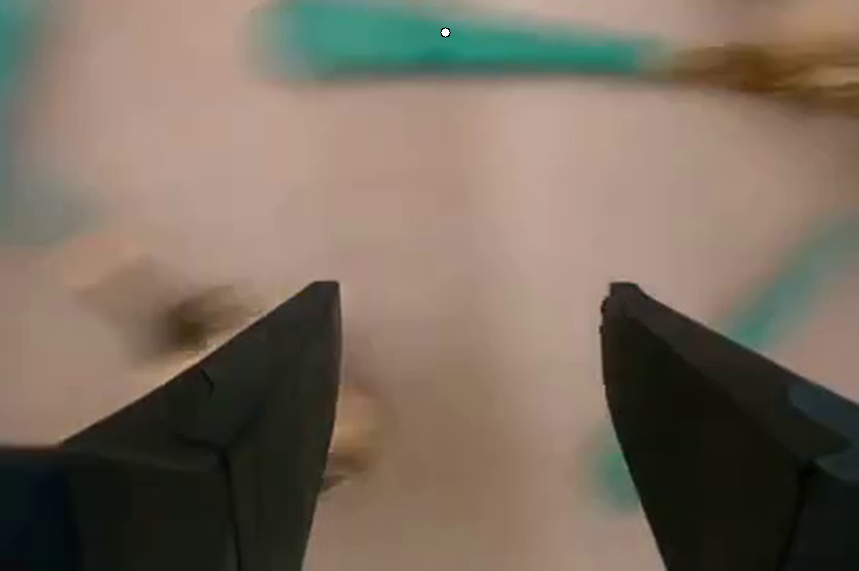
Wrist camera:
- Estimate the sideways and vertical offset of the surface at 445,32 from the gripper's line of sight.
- Left: 1 millimeter and up: 34 millimeters
